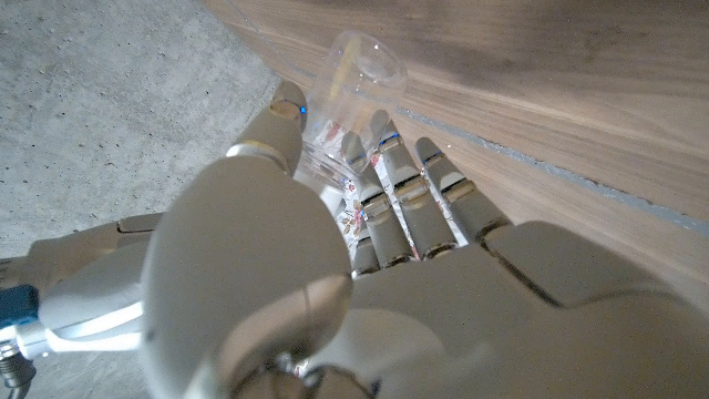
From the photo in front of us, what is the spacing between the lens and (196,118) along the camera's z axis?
25.00 inches

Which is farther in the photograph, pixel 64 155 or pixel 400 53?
pixel 64 155

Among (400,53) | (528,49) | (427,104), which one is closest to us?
(528,49)

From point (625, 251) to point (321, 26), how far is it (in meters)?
0.38

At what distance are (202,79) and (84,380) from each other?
94.6 cm

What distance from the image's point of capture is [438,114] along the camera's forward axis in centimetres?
26.0

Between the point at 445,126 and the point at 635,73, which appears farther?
the point at 445,126

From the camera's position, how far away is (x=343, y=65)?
0.12 m

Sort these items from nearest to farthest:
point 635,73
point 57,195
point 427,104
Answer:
point 635,73 < point 427,104 < point 57,195

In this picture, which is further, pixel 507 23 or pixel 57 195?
pixel 57 195

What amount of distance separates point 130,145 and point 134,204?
147 millimetres

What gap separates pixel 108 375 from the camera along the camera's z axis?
825mm

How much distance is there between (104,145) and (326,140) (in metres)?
0.70

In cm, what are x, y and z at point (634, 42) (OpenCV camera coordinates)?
(11.1, -5.8, 9.6)

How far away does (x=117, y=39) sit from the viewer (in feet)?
1.61

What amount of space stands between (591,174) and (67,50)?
795 mm

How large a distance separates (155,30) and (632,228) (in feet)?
2.62

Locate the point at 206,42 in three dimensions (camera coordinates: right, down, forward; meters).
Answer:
(-0.334, -0.352, 0.578)

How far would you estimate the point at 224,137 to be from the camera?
0.70 metres

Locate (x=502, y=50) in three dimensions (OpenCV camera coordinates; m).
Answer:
(0.086, -0.080, 0.138)

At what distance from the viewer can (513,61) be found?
140mm

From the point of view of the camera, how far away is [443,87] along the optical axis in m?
0.21

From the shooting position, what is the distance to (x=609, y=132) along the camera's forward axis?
0.14 meters
